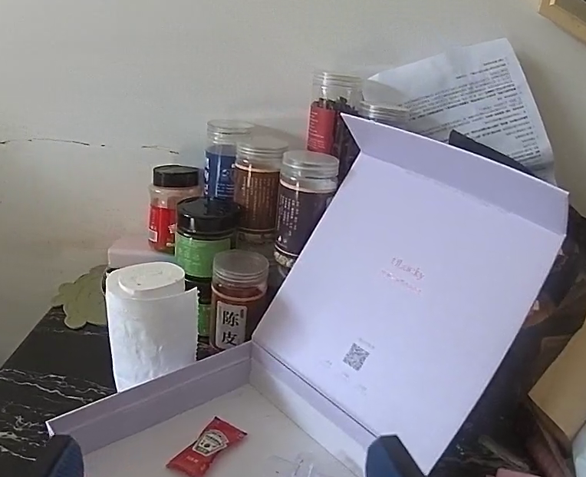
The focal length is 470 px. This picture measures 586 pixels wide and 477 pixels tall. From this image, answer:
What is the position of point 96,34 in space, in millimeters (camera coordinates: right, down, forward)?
(-249, -285, 554)

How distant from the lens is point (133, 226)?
25.63 inches

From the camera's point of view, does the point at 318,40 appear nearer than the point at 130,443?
No

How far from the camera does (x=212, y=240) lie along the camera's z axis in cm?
50.3

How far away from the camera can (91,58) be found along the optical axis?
1.861ft

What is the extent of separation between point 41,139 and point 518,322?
638mm

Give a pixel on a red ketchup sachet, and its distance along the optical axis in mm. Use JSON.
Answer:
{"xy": [206, 448], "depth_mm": 382}

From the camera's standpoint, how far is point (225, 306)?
0.48 metres

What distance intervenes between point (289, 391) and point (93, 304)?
30.6cm

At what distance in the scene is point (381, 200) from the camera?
44.7 centimetres

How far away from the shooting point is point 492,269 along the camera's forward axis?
0.36 metres

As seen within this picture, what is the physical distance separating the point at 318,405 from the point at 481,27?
484mm

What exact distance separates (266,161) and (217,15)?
0.679 ft

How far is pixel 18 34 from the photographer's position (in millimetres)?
551

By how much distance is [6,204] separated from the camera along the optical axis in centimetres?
64.8

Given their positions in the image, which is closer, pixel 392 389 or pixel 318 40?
pixel 392 389

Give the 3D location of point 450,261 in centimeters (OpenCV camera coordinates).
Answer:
(13.5, 1.6, 38.7)

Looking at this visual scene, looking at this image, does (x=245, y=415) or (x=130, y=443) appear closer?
(x=130, y=443)
